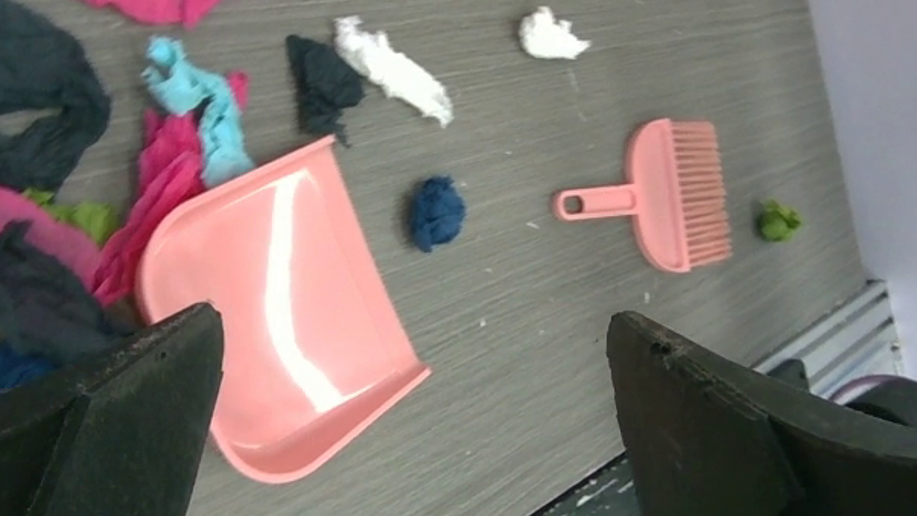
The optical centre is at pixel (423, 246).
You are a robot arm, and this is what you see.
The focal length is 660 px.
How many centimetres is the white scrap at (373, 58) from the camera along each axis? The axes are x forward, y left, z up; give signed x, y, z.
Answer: [35.9, 2.8, 10.2]
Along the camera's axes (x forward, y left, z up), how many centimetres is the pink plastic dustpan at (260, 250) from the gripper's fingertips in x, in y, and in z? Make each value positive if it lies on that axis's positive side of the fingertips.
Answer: [17.9, 7.9, 1.6]
